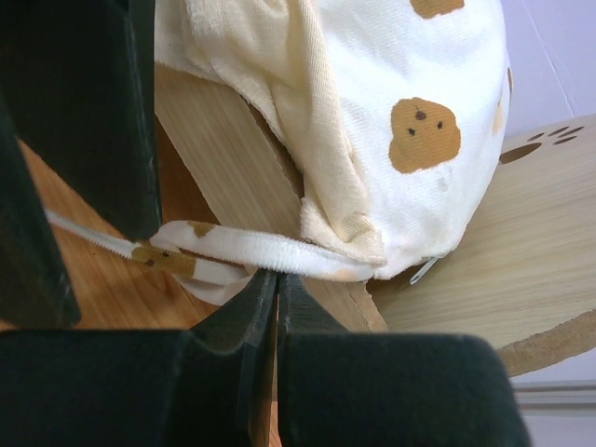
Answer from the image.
> Need to know if the surface at <138, 46> is further from the camera than the surface at <433, 51>. (yes/no)
No.
> Need to know if the surface at <241, 60> is further from the camera than the surface at <169, 99>. (yes/no)
No.
> Need to know if the surface at <223, 162> is further from the camera than the surface at <536, 419>. (yes/no)
No.
